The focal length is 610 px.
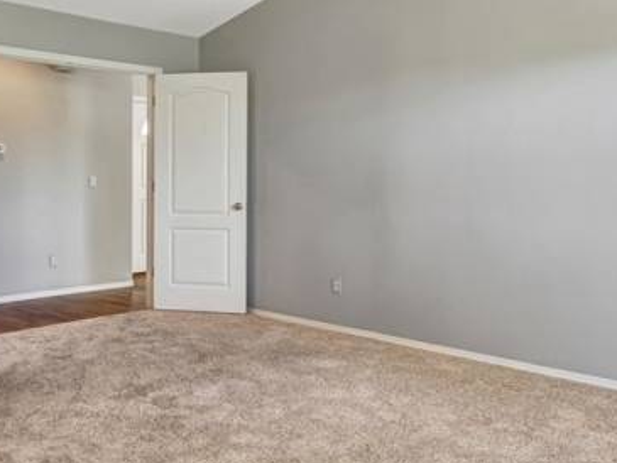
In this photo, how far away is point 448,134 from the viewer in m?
4.51

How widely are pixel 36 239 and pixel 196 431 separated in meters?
4.24

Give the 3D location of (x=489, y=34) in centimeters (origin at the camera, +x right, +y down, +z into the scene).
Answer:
(116, -130, 432)

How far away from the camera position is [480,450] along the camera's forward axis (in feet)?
9.36

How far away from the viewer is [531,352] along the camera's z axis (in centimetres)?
418

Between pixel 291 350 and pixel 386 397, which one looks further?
pixel 291 350

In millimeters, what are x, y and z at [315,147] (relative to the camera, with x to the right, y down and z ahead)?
(28, -700, 5238)

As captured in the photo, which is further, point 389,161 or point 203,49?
point 203,49

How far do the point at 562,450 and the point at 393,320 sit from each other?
6.39 ft

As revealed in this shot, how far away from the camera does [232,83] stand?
5.58m

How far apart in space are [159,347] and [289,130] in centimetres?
221

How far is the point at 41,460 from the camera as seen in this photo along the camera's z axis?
8.01 ft

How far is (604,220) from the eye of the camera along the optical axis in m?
3.94

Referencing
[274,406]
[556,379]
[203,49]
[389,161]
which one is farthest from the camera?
[203,49]

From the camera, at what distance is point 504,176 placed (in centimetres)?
429

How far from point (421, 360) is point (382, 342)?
0.53 meters

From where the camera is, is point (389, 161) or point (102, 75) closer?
point (389, 161)

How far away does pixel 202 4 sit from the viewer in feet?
17.4

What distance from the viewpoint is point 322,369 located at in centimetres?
400

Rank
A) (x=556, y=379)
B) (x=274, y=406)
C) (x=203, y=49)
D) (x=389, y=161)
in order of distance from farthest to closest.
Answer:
1. (x=203, y=49)
2. (x=389, y=161)
3. (x=556, y=379)
4. (x=274, y=406)

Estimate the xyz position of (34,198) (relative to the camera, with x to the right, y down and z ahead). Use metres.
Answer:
(-2.93, -0.35, 6.22)

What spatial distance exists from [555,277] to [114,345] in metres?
3.01

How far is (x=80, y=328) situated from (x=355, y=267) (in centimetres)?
231
